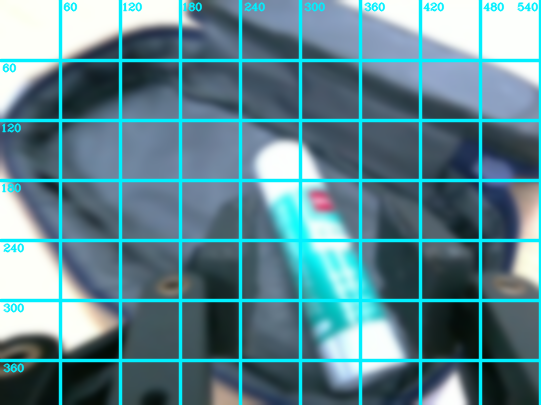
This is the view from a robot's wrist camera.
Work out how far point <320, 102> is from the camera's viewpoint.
Looks like 174 mm.
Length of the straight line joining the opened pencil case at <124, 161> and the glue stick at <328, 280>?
Straight line: 128 mm.
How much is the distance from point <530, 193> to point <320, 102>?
The distance is about 108 mm.
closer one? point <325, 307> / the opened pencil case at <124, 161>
point <325, 307>
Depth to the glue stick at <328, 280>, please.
Approximately 110 mm.
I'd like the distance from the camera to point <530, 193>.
166 mm.
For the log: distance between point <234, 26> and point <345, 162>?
Approximately 92 mm.
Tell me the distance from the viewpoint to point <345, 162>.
That's 175 mm.
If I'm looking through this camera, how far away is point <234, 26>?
About 190 mm from the camera.
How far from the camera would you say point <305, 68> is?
170 mm.
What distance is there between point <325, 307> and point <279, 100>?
It comes to 115 mm.
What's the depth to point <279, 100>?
I'd say 191 mm.
